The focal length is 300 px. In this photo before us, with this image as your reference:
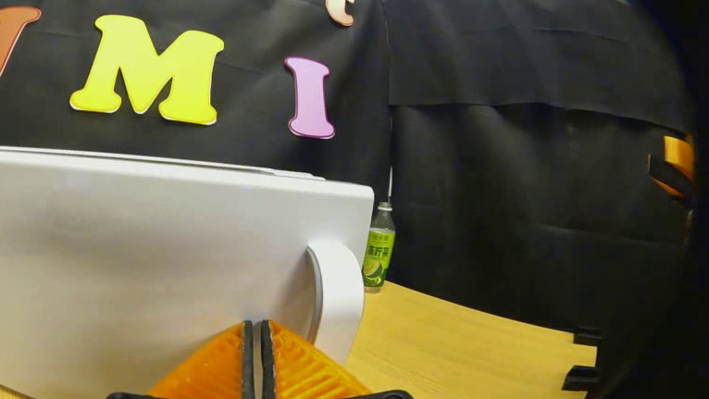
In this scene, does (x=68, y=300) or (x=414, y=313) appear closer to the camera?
(x=68, y=300)

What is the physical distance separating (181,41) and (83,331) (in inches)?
28.60

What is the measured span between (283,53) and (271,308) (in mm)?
836

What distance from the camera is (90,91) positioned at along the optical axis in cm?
37.4

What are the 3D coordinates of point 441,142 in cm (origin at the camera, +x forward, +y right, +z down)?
(106.3, 33.4, -23.5)

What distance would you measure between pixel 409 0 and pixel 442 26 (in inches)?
10.16

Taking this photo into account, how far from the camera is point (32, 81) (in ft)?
0.85

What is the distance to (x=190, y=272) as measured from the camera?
0.11m

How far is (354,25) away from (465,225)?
3.109 feet

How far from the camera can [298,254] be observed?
138mm

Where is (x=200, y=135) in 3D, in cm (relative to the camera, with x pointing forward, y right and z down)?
(58.5, -33.9, -16.7)

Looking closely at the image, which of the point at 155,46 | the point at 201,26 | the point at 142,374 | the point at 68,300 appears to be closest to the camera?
the point at 68,300

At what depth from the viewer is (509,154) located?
95.1cm

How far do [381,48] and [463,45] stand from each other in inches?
13.67

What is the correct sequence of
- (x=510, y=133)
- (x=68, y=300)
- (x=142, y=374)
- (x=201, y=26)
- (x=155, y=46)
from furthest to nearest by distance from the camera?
(x=510, y=133)
(x=201, y=26)
(x=155, y=46)
(x=142, y=374)
(x=68, y=300)

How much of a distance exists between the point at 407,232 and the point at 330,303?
0.98 m

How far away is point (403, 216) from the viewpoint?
1082 mm

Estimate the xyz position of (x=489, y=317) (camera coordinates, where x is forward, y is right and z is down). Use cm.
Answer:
(50.7, 28.8, 25.4)

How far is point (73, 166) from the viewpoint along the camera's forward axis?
72 mm

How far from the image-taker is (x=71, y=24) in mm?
293

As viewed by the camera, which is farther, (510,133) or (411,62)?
(411,62)

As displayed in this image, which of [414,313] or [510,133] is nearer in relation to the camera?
[414,313]

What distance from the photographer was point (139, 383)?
93 millimetres
